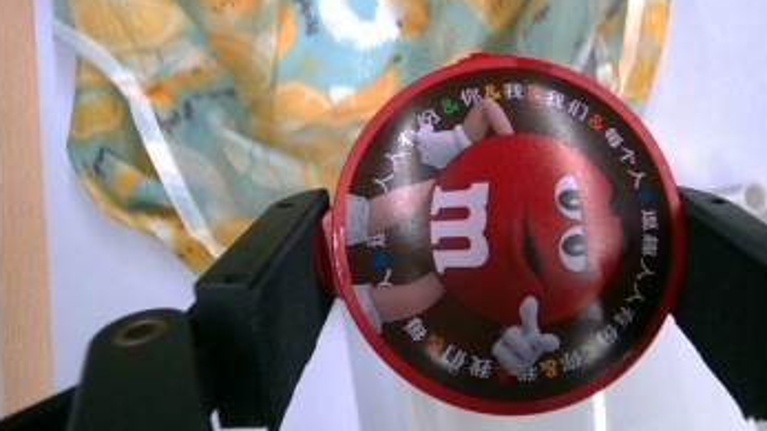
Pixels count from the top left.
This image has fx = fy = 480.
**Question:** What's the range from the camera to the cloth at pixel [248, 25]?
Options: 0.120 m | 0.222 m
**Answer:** 0.222 m

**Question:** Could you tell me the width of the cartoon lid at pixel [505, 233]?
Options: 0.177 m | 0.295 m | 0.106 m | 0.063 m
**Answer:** 0.063 m

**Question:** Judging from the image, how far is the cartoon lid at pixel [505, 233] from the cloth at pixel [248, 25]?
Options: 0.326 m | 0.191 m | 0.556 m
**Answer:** 0.191 m

